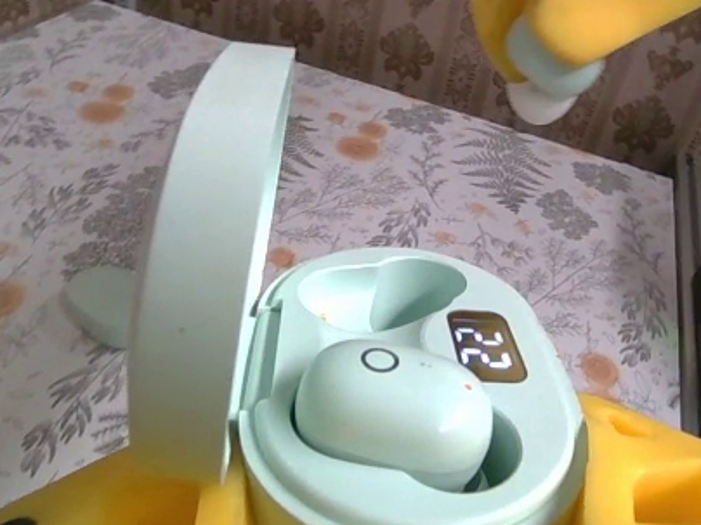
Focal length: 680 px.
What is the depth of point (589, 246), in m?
0.584
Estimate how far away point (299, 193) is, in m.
0.575
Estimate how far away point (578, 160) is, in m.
0.705
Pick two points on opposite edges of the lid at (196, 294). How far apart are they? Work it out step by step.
Physical size ~ 4.5 cm
Opposite edges: (165, 471), (241, 43)
Size in pixels = sqrt((241 - 165)**2 + (471 - 43)**2) = 435 px
